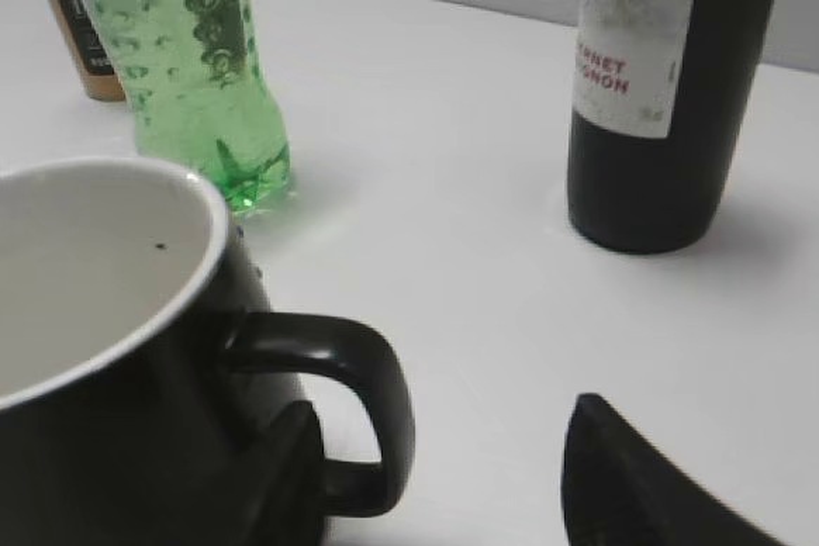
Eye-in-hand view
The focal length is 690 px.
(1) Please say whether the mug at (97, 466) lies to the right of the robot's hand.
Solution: no
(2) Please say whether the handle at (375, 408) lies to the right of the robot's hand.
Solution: no
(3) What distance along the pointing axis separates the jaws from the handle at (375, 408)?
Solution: About 1.6 centimeters along the axis.
